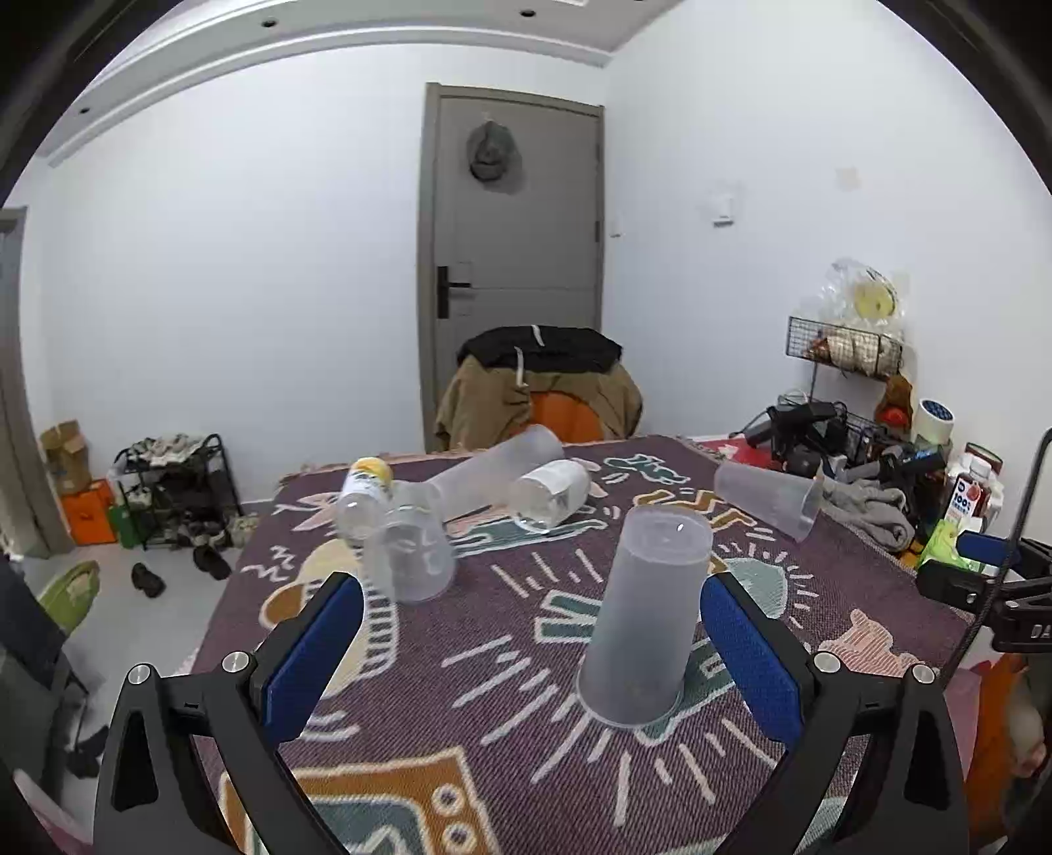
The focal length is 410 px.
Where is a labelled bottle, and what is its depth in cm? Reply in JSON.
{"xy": [549, 494], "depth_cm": 45.1}
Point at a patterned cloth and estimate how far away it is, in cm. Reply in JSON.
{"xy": [513, 665], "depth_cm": 29.5}
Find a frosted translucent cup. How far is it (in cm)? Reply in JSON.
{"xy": [641, 612], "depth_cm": 20.8}
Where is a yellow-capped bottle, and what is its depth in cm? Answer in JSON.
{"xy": [361, 497], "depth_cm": 43.1}
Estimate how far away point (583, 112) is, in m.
1.456
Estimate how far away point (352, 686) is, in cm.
25.9
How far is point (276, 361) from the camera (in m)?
1.516
